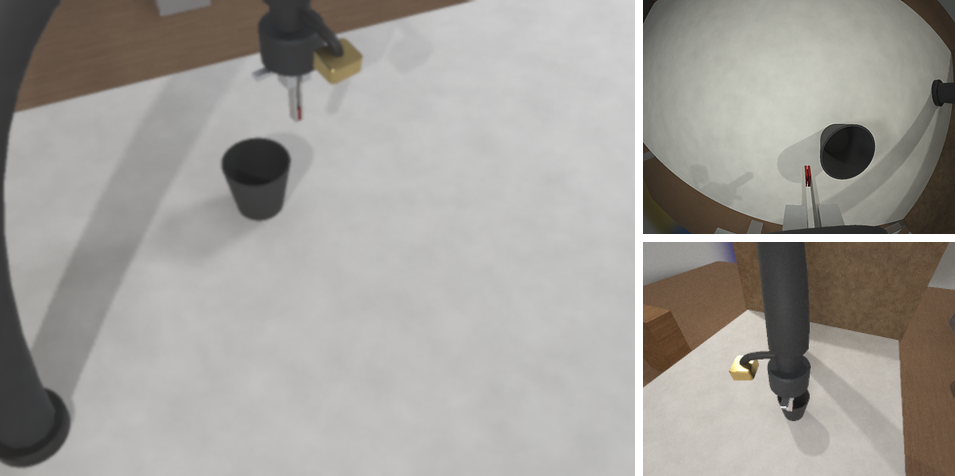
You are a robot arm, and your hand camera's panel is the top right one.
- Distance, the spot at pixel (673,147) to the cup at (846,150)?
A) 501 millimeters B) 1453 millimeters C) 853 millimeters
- A)
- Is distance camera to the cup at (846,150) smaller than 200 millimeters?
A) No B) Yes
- A)
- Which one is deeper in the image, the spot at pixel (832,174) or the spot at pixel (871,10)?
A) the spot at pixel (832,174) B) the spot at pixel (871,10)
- B)
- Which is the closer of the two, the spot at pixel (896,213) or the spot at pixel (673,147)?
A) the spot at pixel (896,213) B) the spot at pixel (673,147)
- B)
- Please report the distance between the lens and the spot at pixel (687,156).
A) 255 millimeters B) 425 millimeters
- A)
